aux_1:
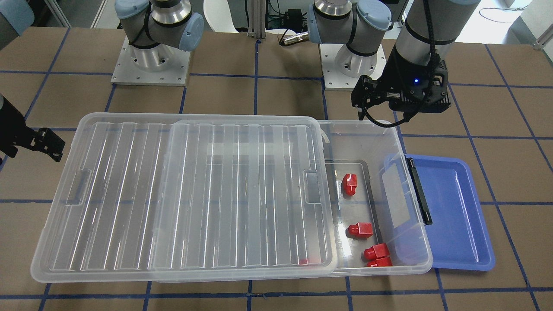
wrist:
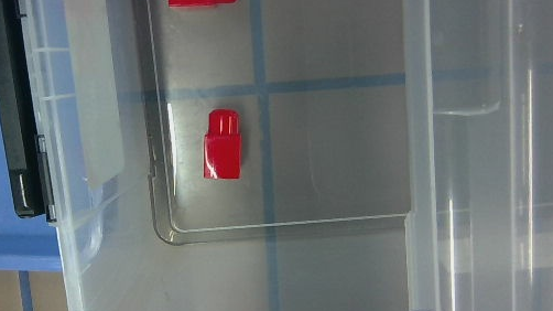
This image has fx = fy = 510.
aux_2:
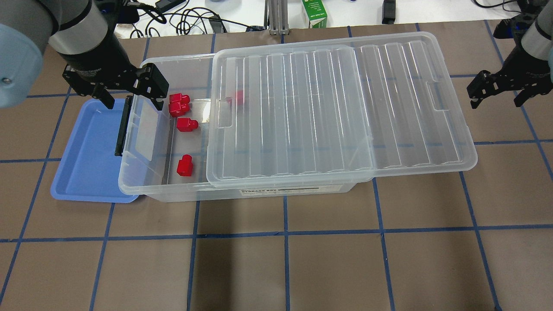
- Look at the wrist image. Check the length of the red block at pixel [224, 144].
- ~6.0 centimetres
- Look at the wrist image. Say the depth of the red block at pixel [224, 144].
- ~43.1 centimetres
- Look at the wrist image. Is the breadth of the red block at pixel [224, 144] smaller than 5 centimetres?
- yes
